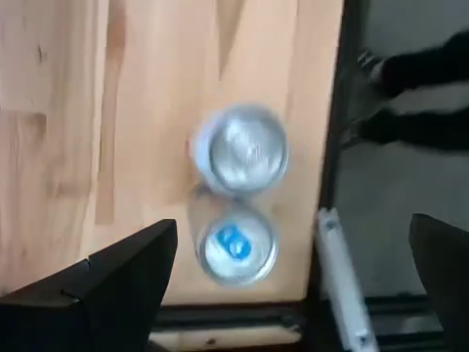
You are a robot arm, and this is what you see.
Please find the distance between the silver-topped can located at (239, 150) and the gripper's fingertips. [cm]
10.2cm
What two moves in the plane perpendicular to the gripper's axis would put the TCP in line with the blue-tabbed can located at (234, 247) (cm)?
2.5cm left, 5.3cm down
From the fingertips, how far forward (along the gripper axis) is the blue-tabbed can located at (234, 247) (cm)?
7.5cm
